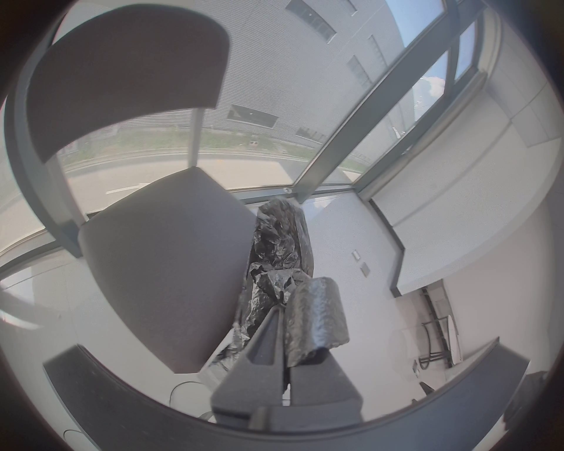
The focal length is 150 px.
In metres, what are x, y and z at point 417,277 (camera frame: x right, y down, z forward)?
(1.412, 0.533, 1.210)

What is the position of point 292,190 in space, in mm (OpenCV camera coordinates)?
(88, -307, 1264)

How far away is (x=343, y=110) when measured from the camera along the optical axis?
2.538ft

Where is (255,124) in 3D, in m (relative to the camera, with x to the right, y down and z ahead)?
(-0.123, -0.465, 0.604)

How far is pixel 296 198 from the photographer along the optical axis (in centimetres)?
131.1

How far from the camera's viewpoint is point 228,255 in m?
0.311

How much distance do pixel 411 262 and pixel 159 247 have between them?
2.405 m

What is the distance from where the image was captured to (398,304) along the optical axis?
136.2cm

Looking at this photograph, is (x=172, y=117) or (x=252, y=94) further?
(x=252, y=94)

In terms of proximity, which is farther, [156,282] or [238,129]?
[238,129]

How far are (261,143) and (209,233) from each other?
61.7 cm

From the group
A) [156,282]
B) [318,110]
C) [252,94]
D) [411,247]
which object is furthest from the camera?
[411,247]

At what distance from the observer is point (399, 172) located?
1844mm

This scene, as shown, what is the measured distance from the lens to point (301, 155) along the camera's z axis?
0.998 m

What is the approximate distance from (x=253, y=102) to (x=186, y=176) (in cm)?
41.9

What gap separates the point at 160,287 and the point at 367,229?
208.3 centimetres

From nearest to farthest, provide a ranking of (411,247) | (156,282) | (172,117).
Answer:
1. (156,282)
2. (172,117)
3. (411,247)

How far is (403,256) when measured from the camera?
1973 mm

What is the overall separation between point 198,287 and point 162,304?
0.072 metres

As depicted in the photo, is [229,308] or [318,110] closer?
[229,308]

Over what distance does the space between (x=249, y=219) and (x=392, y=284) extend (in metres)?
1.860

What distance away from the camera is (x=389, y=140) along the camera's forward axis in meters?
1.529

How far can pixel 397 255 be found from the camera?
2.011 meters
